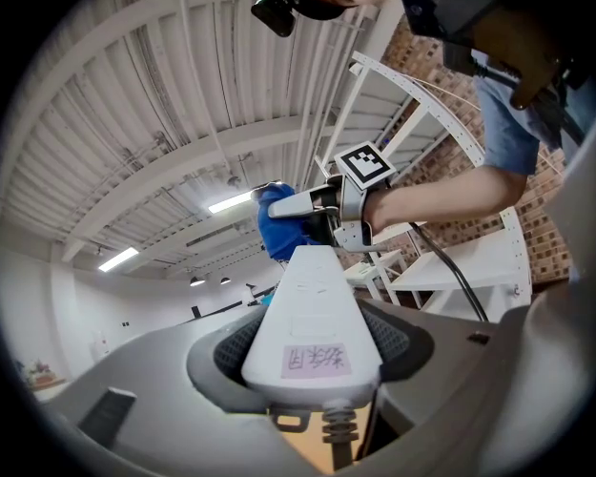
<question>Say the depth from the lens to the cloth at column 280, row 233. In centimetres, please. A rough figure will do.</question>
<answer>21 cm</answer>
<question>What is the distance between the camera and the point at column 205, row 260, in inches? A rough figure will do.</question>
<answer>152 in</answer>
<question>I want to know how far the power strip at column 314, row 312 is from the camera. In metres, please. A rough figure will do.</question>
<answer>0.08 m</answer>
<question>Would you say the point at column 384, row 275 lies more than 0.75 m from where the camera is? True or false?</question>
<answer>true</answer>
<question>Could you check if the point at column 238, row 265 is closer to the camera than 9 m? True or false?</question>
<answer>true</answer>
